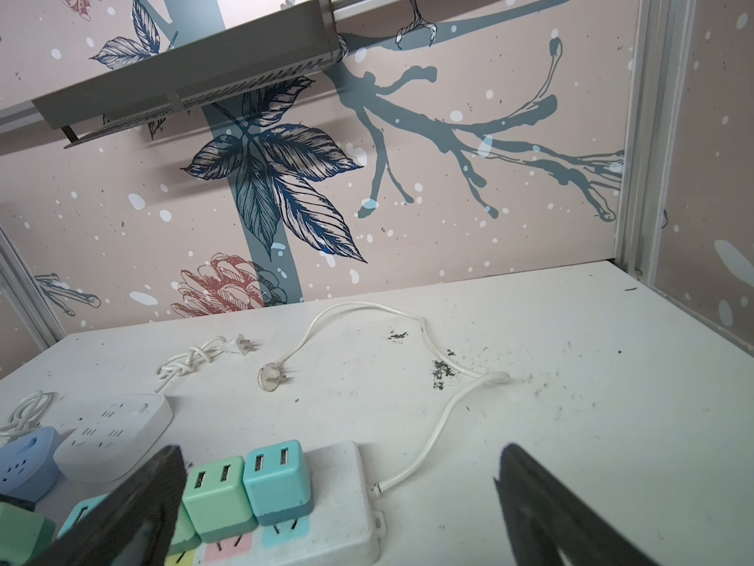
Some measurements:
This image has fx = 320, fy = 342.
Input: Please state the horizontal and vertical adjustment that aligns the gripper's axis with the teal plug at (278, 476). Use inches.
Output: Left 1.6 in and down 4.8 in.
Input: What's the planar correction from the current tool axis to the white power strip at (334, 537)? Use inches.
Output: Left 0.1 in and down 6.2 in.
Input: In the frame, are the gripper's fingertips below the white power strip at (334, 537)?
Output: No.
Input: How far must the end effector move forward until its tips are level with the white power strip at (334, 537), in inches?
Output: 2.3 in.
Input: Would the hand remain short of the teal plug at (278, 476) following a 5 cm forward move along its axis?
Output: Yes.
